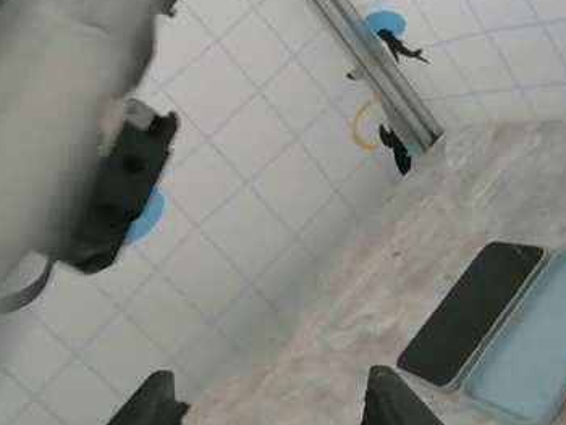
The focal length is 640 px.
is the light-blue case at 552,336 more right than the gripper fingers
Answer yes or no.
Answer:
Yes
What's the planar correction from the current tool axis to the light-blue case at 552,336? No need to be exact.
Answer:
Right 20 centimeters and down 23 centimeters
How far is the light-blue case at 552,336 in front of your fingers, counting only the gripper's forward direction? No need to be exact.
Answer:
28 centimeters
